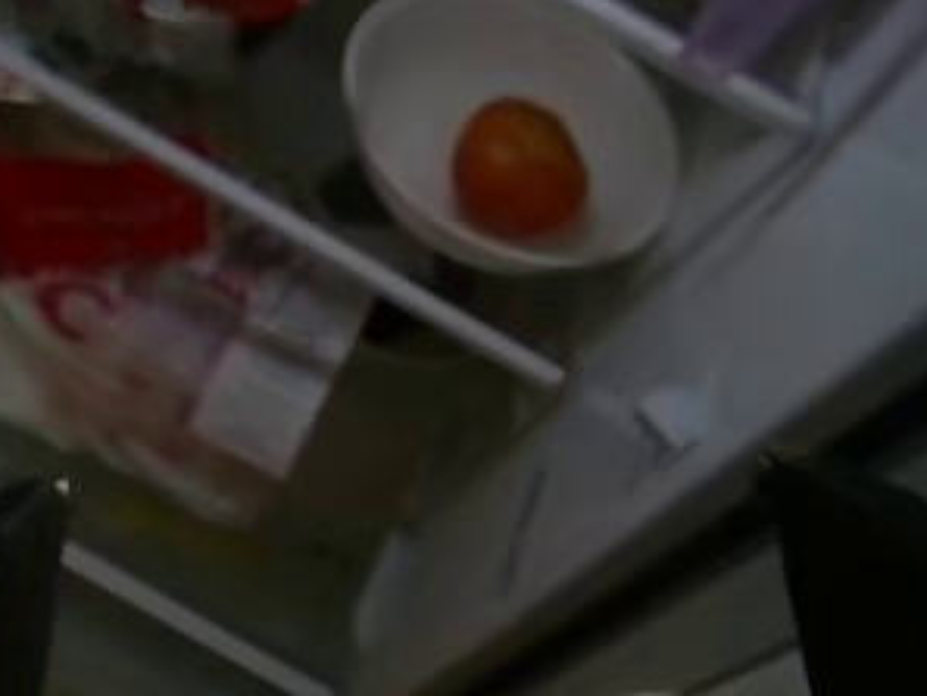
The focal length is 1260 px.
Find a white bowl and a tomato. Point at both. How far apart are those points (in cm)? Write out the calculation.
White bowl: pixel (451, 45), depth ≈ 62.0 cm
Tomato: pixel (519, 170), depth ≈ 57.1 cm
Gap in the image plane ≈ 6.9 cm
Depth gap = 62.0 - 57.1 = 4.9 cm
Straight-line distance = √(gap in the image plane² + depth gap²) = √(6.9² + 4.9²) = 8.5 cm
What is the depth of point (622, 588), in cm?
47.7
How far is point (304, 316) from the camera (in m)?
0.692
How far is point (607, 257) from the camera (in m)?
0.561
